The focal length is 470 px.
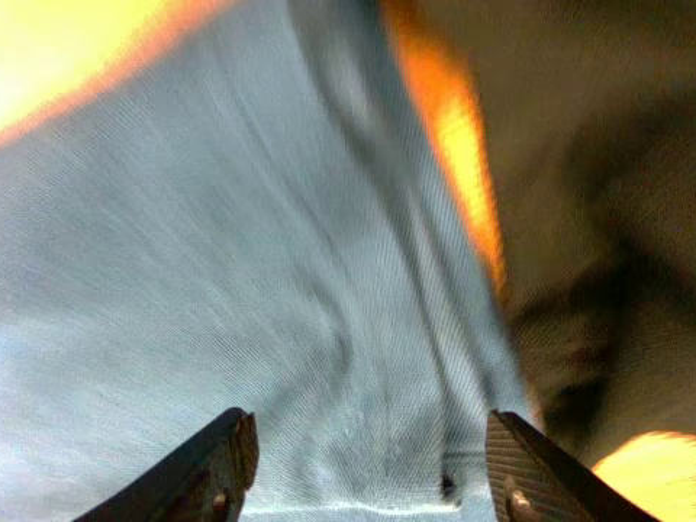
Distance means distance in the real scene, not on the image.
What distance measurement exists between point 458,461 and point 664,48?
11.3 centimetres

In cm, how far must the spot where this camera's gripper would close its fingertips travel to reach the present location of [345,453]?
5.3

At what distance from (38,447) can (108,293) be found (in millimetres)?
83

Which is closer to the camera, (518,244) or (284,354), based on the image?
(518,244)

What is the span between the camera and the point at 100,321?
6.60 inches

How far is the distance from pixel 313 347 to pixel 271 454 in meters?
0.040

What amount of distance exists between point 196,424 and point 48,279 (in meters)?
0.073

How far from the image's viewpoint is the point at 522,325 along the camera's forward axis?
0.393ft

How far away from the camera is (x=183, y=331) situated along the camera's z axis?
0.520ft

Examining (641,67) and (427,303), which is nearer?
(641,67)

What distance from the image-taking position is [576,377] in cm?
11.7

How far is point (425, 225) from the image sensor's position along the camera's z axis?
0.122 m

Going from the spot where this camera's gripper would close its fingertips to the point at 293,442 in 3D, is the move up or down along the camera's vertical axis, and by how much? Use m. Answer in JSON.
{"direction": "down", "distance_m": 0.023}

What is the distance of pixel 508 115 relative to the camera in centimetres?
11.0

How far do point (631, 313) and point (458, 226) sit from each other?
1.84 inches

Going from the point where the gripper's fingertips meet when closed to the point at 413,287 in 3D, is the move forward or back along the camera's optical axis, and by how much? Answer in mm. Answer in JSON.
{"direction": "forward", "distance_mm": 32}

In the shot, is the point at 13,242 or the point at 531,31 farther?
the point at 13,242

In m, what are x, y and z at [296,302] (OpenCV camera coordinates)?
(-0.015, 0.012, 0.141)

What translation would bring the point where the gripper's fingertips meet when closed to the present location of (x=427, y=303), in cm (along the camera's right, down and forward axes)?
(1.7, -2.3, 3.1)

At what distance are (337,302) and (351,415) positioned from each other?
0.034 m

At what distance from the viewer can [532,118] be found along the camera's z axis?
4.25 inches

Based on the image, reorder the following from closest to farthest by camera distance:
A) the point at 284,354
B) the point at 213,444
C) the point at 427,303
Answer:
the point at 213,444 < the point at 427,303 < the point at 284,354

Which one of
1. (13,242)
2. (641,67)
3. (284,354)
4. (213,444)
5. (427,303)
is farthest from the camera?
(13,242)

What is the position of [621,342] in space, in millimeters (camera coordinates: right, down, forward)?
(67, 20, 112)

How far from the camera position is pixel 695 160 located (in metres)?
0.097

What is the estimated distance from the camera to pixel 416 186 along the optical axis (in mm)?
121

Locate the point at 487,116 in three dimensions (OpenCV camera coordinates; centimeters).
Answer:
(3.4, -3.5, 11.1)
